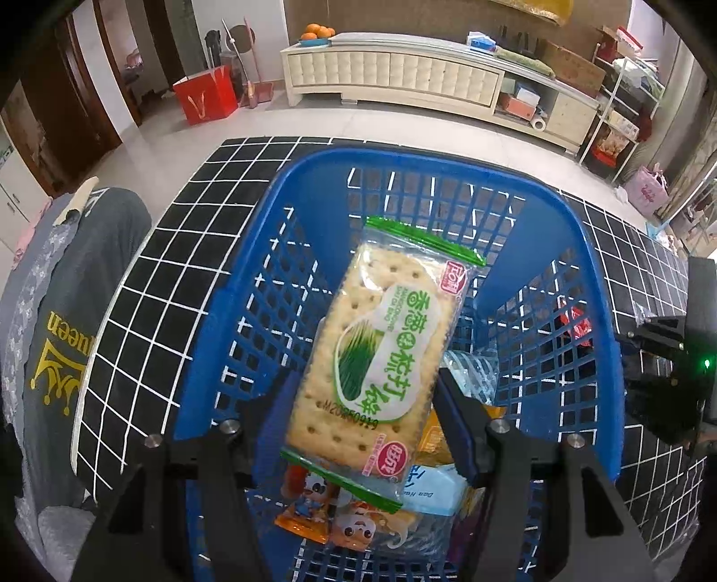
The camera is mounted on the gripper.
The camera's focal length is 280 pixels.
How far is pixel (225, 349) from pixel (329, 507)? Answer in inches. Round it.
5 inches

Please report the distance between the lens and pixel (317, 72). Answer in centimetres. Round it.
108 centimetres

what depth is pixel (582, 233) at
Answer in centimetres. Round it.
11 centimetres

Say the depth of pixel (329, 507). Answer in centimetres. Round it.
14 centimetres

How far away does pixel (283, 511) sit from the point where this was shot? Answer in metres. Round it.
0.14 metres

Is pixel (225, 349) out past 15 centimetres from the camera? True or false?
false

